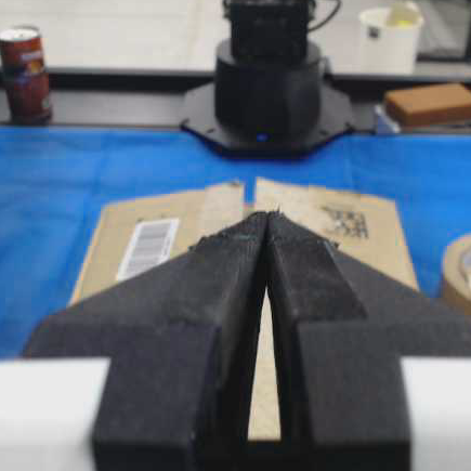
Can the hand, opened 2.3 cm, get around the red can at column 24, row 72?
no
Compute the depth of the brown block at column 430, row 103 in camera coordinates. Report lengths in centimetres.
about 81.3 cm
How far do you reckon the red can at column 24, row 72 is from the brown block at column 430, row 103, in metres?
about 0.479 m
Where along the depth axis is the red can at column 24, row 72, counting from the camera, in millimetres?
about 808 mm
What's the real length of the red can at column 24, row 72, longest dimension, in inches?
about 4.6 in
